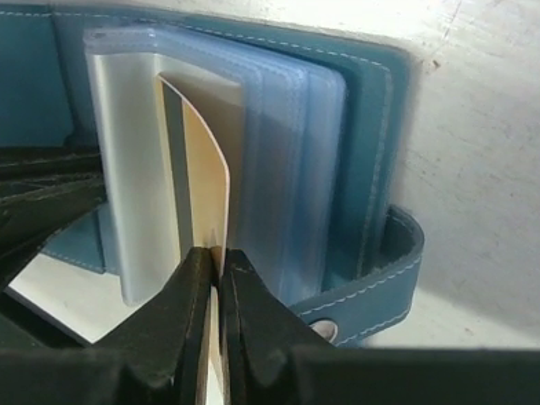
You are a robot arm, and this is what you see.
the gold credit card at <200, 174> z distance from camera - 6 in
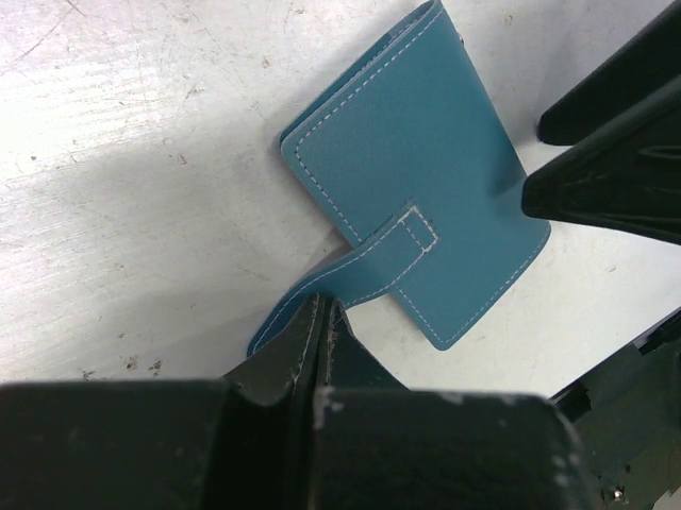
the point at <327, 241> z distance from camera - 6 in
